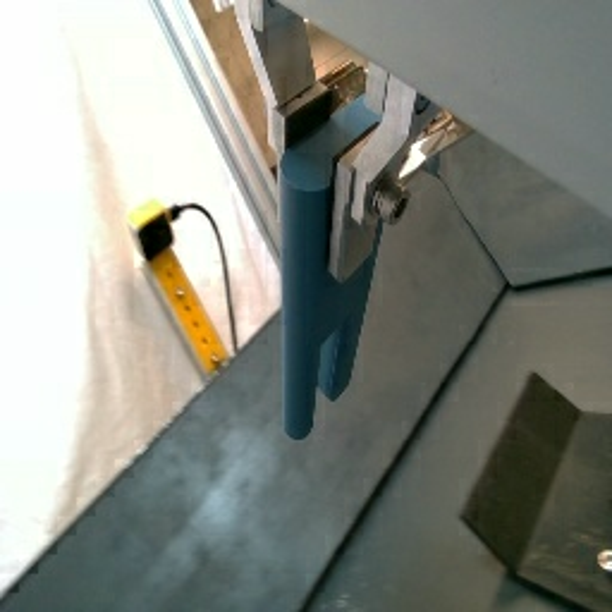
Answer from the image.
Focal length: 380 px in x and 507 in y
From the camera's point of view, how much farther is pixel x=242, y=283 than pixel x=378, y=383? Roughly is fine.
15 centimeters
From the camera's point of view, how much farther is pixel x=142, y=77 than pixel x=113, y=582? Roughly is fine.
20 centimeters
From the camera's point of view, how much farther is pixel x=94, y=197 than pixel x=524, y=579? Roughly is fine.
26 centimeters
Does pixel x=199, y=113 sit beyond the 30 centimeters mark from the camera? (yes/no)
Yes
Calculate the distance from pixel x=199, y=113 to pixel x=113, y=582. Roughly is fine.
47 centimeters
